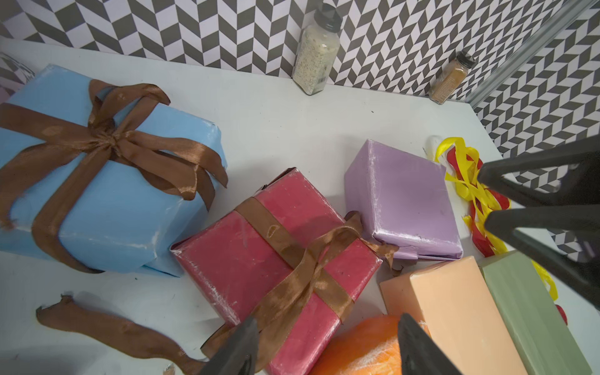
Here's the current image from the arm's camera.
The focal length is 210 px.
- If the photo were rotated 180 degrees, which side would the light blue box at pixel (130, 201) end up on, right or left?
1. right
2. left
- 1.
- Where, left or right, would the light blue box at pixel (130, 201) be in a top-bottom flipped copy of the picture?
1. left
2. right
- 1.
